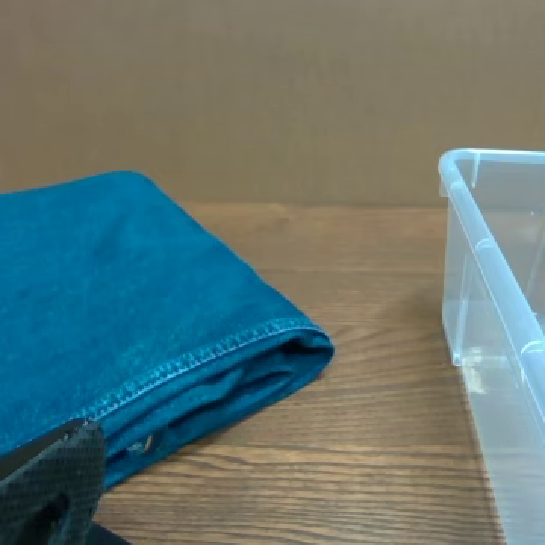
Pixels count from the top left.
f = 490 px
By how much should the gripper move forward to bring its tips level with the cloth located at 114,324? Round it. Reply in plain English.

In the pointing direction, the distance still to close between the jaws and the cloth located at 114,324 is 19 cm.

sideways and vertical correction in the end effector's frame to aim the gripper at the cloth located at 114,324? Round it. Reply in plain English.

The sideways and vertical offset from the gripper's axis to the cloth located at 114,324 is 14 cm left and 9 cm down.

